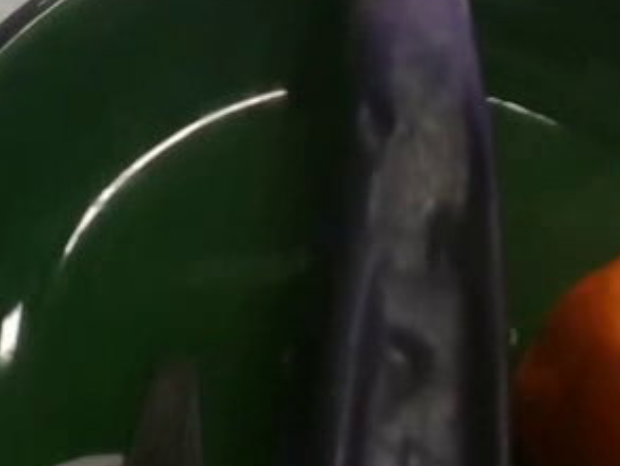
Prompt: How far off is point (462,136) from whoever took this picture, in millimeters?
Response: 250 millimeters

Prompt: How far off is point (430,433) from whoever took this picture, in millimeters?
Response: 219 millimeters

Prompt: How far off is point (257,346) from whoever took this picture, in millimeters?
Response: 263 millimeters

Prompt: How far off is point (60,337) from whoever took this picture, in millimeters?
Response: 255 millimeters

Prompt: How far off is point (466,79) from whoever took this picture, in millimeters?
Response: 256 millimeters

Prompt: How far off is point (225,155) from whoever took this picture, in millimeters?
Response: 285 millimeters

